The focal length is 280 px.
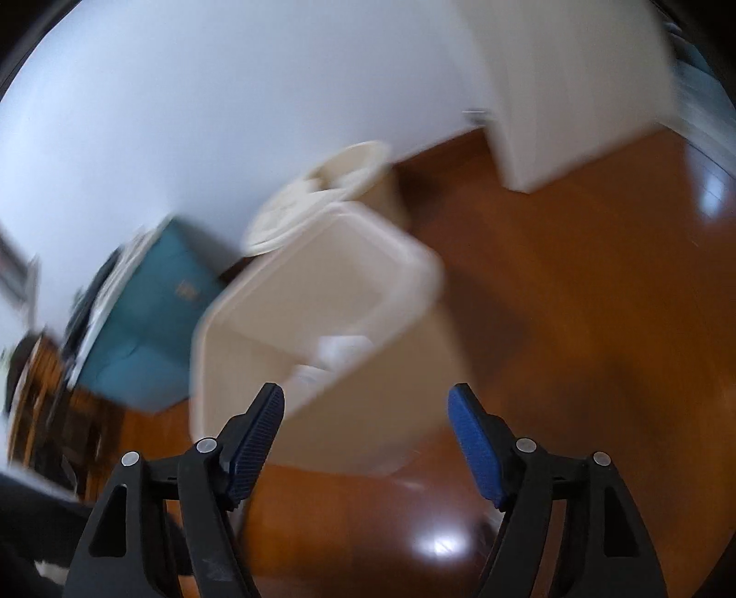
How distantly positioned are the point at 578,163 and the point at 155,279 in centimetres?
110.6

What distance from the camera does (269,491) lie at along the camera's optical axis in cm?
41.6

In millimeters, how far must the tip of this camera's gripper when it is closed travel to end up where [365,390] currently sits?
85

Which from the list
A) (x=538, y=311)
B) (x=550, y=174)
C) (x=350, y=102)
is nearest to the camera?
(x=538, y=311)

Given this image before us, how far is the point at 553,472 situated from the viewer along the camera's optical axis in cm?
6.5

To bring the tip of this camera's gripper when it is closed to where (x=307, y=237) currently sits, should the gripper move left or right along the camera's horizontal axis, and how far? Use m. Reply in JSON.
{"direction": "left", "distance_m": 0.068}

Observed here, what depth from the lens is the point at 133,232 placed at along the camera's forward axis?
0.696m

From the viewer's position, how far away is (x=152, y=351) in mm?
559

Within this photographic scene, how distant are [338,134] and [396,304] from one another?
2.219ft

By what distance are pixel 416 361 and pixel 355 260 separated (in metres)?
0.180

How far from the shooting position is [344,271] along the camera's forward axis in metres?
0.367

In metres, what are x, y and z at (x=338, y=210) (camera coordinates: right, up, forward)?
(-0.028, 0.113, 0.297)

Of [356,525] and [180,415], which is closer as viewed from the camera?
[356,525]

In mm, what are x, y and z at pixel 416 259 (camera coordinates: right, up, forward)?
(34, 35, 178)

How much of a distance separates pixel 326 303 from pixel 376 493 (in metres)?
0.276

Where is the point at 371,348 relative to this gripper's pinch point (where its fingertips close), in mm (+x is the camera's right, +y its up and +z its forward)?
(4, 14, 57)

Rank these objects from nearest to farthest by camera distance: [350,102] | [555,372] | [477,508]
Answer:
1. [477,508]
2. [555,372]
3. [350,102]

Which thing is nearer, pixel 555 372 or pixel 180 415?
pixel 555 372

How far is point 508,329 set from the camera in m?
0.385

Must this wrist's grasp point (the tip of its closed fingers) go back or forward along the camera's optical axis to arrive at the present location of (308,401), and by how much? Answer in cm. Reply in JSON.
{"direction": "forward", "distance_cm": 5.8}

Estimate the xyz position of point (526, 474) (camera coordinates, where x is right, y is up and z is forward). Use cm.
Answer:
(4.7, -4.7, 6.4)

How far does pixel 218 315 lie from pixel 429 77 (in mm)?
762

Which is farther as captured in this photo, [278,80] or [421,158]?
[421,158]

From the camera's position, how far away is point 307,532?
13.41 inches

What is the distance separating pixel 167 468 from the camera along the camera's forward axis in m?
0.067

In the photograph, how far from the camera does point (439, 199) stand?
651mm

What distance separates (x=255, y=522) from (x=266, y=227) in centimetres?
58.1
